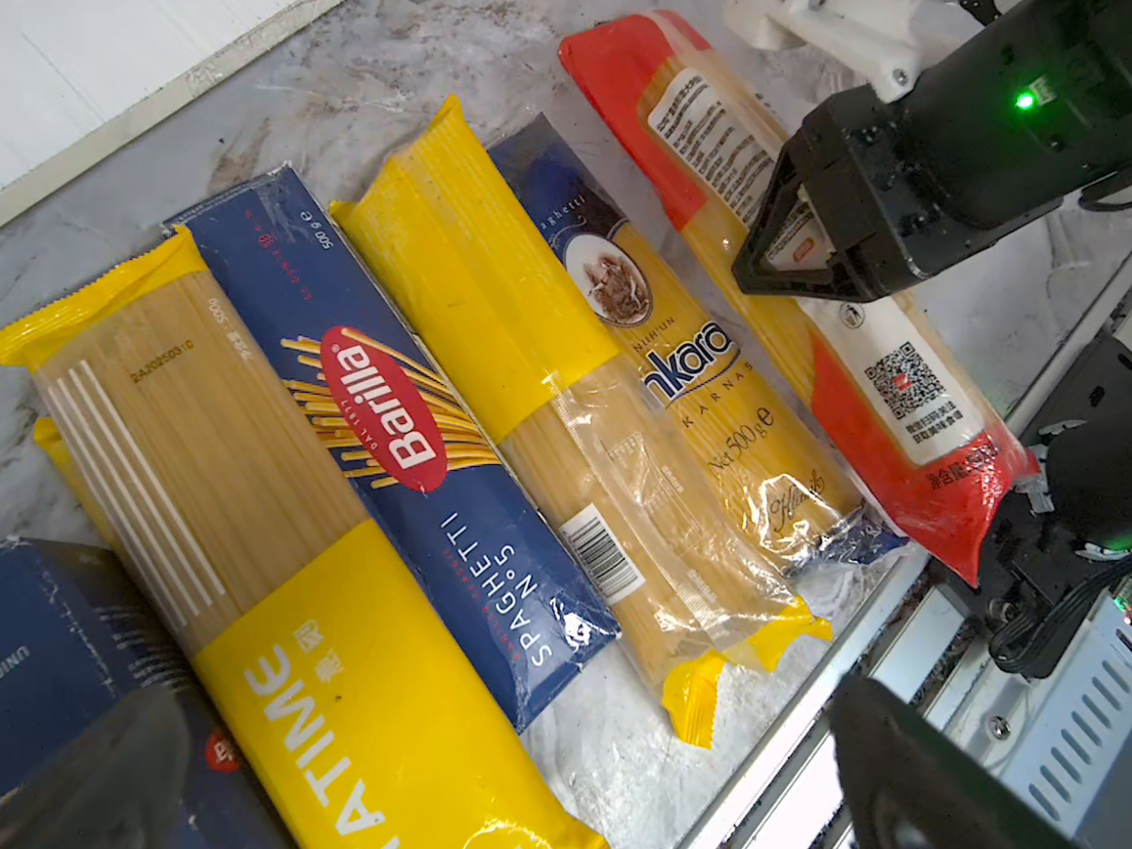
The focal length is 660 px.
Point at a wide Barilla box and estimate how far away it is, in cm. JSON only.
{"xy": [518, 604], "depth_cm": 27.5}
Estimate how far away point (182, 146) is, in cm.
36.7
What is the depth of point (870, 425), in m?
0.295
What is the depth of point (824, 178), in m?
0.237
